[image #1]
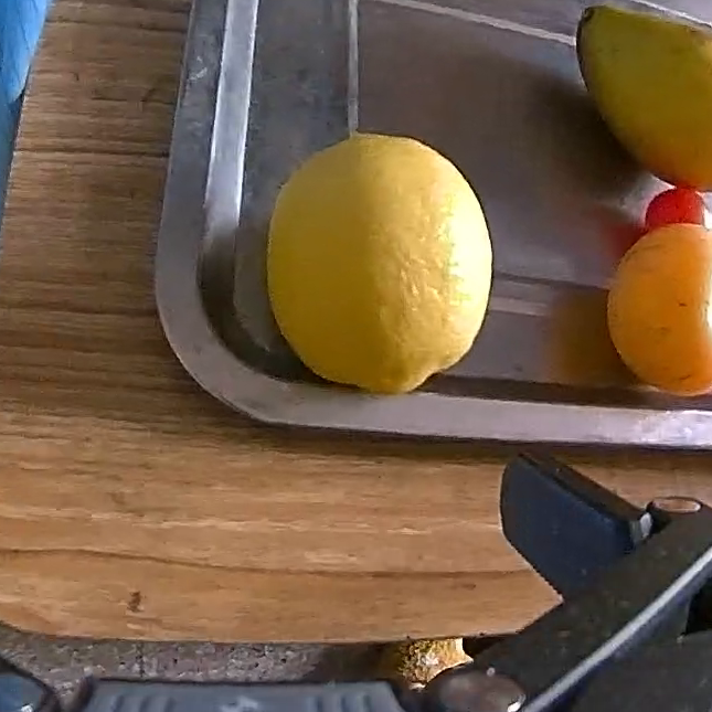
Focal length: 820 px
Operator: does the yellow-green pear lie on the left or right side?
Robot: right
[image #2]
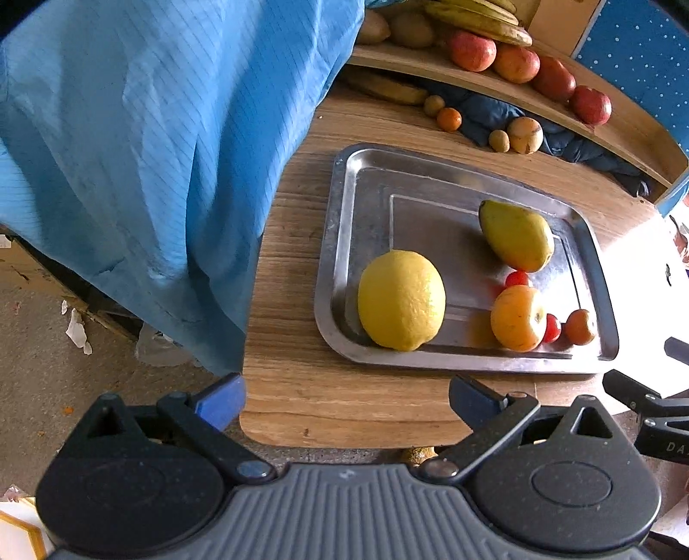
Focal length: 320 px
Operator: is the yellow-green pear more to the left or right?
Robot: right
